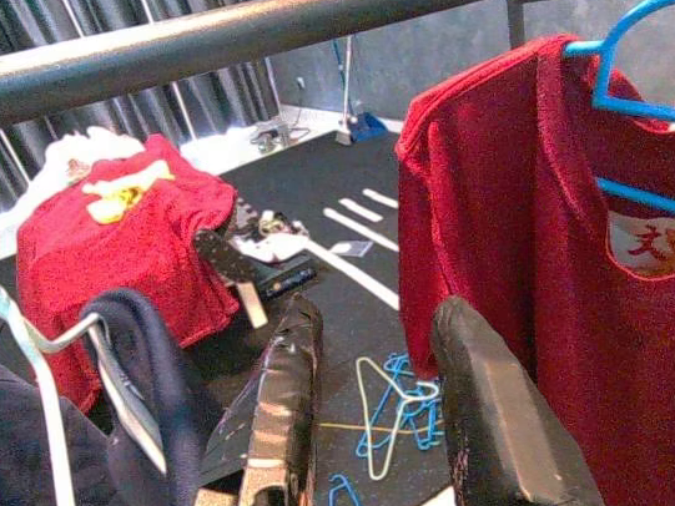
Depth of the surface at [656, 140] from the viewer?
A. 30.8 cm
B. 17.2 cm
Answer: A
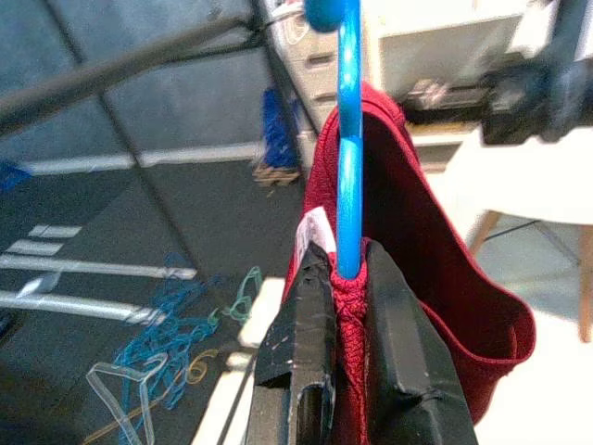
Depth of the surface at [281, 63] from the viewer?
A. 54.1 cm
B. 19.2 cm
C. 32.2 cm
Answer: A
